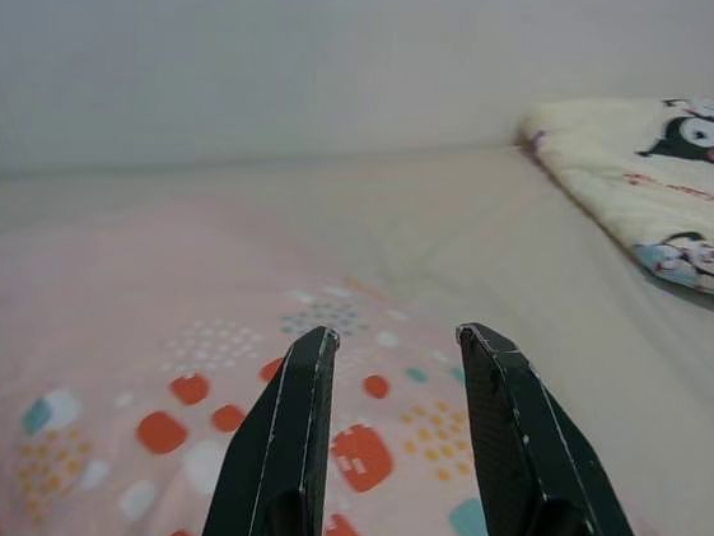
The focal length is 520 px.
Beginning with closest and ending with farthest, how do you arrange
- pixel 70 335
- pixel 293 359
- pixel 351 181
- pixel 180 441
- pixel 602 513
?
pixel 602 513, pixel 293 359, pixel 180 441, pixel 70 335, pixel 351 181

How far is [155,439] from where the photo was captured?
302 mm

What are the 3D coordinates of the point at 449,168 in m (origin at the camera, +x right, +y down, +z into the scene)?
(0.157, -0.168, 0.876)

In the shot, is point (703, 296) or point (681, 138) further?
point (681, 138)

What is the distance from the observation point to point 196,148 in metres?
0.837

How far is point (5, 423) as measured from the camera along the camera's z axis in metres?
0.335

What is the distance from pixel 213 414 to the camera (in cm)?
31.1

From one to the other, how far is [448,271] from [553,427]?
61.8 centimetres

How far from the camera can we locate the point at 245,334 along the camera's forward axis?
0.369m

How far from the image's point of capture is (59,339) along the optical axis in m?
0.368

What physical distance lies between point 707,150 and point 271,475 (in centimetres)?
103.3

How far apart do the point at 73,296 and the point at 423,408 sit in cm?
27.8

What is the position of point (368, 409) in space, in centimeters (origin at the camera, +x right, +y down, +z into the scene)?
(0.7, 8.6, 31.9)

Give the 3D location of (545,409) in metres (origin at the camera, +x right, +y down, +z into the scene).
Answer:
(0.029, 0.022, 0.080)

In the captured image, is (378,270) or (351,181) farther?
(351,181)

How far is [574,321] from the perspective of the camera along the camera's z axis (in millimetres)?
625

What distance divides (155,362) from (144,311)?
0.186ft

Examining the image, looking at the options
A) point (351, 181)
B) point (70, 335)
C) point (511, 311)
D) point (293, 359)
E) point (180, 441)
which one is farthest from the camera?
point (351, 181)

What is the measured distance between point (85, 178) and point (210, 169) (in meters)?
0.195

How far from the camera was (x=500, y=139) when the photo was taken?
3.112ft

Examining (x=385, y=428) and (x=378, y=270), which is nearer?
(x=385, y=428)

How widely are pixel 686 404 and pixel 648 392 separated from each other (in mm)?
37

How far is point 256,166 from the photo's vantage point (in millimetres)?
851
